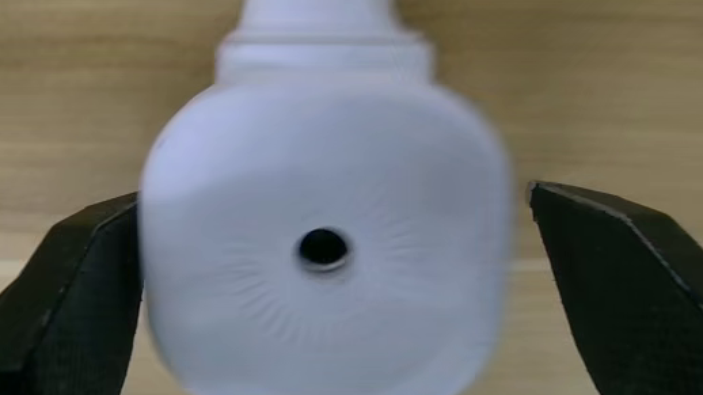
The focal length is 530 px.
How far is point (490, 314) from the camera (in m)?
0.080
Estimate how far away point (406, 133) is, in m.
0.075
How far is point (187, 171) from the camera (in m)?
0.076
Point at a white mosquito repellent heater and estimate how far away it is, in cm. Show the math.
Pixel: (326, 251)
Edges: (158, 139), (496, 139)
Apparent span = 496 - 158 = 338 px
Physical span ≈ 5.0 cm
Depth = focal length * physical span / apparent span = 530 * 5.0 / 338 = 7.8 cm
